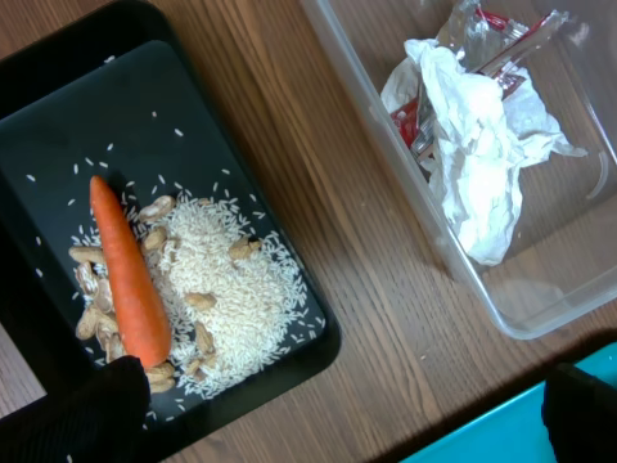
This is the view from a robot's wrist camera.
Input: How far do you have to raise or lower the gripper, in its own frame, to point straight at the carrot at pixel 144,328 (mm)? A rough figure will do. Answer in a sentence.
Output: The gripper's vertical error to the carrot at pixel 144,328, expressed in its own frame, is 110 mm down.
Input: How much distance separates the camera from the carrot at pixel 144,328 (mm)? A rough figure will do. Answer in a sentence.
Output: The camera is 281 mm from the carrot at pixel 144,328.
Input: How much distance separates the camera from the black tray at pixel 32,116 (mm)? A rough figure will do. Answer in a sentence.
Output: The camera is 291 mm from the black tray at pixel 32,116.
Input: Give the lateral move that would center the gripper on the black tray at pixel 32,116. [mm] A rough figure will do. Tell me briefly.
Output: 222 mm to the left, approximately.
